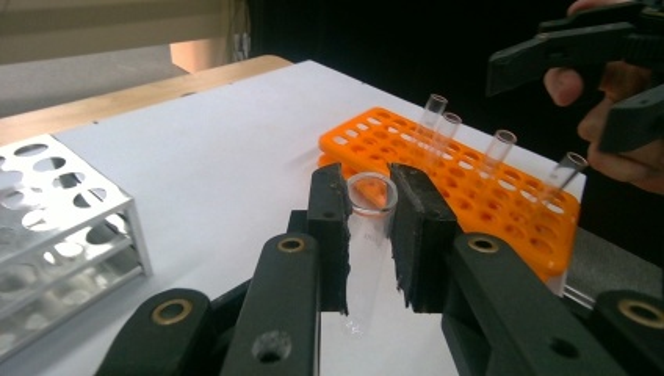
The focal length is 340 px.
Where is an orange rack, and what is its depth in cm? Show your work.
Location: (494, 204)
Endpoints: (340, 125), (571, 245)
Span in the image = √((571 − 340)² + (245 − 125)²) = 260 px
Actual span ≈ 23.9 cm
Distance from the camera = focal length × actual span / span in the image = 340 × 23.9 / 260 = 31.3 cm
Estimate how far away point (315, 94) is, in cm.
54.2
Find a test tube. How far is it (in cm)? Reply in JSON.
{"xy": [503, 141], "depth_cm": 25.9}
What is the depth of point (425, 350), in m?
0.24
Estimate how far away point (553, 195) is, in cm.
26.9
